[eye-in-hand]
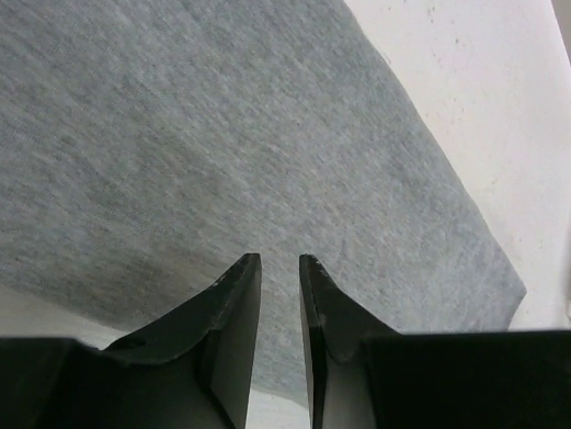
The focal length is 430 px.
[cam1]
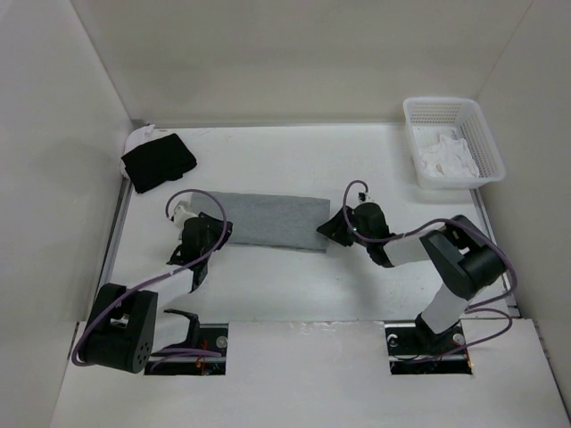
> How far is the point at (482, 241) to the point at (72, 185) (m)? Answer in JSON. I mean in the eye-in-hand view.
{"result_m": 0.327}
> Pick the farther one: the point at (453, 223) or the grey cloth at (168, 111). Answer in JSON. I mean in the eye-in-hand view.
{"result": "point at (453, 223)"}
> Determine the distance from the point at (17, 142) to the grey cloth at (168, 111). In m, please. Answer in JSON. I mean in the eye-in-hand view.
{"result_m": 0.053}
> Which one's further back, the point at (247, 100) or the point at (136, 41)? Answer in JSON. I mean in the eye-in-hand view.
{"result": "point at (247, 100)"}
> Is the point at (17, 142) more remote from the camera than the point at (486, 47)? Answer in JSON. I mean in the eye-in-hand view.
{"result": false}
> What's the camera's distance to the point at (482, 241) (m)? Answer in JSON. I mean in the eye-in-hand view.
{"result_m": 0.362}
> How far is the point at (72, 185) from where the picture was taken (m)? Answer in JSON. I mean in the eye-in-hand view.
{"result_m": 0.142}
